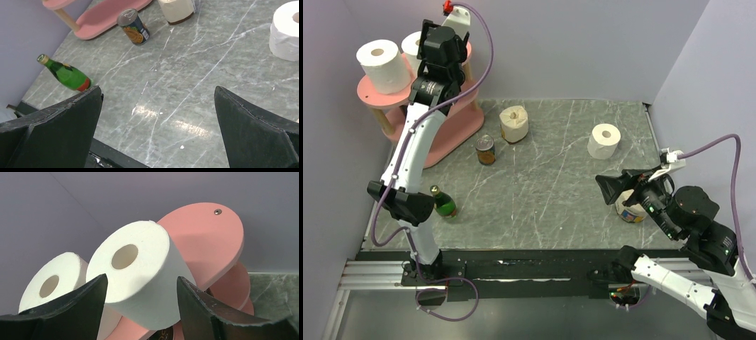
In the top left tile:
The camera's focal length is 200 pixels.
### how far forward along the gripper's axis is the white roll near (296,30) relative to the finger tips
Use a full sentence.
Depth-wise, along the approach, the white roll near (296,30) lies in front of the fingers by 25.5 centimetres.

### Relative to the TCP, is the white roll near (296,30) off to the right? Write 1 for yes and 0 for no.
1

